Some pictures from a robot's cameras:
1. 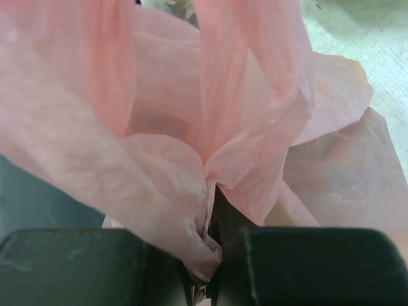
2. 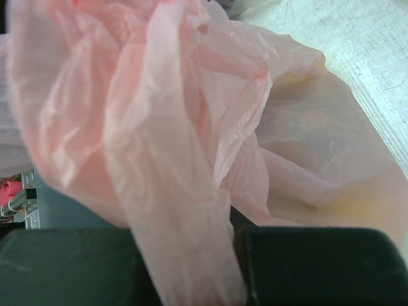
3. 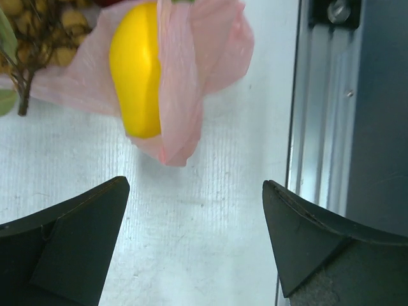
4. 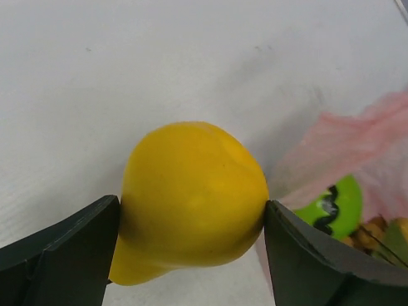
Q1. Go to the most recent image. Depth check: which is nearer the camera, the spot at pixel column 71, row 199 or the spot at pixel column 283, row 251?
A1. spot at pixel column 283, row 251

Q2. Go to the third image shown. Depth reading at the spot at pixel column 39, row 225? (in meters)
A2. 0.077

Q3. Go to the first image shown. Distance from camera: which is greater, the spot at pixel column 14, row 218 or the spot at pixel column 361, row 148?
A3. spot at pixel column 14, row 218

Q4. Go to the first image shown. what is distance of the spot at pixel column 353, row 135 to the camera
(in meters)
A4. 0.274

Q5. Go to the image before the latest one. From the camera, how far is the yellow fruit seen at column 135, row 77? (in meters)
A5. 0.203

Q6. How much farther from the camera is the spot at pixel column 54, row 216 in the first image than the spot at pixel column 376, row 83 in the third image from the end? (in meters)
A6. 0.244

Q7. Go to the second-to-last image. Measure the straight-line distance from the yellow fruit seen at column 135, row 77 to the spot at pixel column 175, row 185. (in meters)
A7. 0.143

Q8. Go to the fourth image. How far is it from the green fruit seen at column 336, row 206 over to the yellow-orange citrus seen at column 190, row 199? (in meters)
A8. 0.187

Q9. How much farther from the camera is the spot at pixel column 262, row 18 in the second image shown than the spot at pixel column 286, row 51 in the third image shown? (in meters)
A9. 0.053

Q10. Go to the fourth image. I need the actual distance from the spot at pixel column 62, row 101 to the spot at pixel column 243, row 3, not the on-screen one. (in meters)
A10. 0.222

